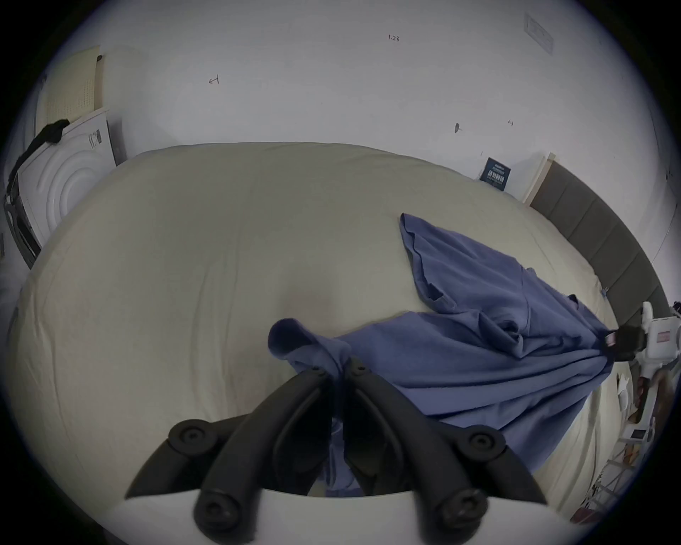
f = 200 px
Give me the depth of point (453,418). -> Somewhere near 12.1 cm.
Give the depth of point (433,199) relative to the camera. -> Close to 39.2 cm.
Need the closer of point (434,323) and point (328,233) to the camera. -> That's point (434,323).
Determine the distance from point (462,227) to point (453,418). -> That's roughly 32.6 cm.
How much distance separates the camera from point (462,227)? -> Maybe 33.2 cm.
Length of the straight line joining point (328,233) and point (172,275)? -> Roughly 19.6 cm in a straight line.
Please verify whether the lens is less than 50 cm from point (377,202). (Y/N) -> Y.
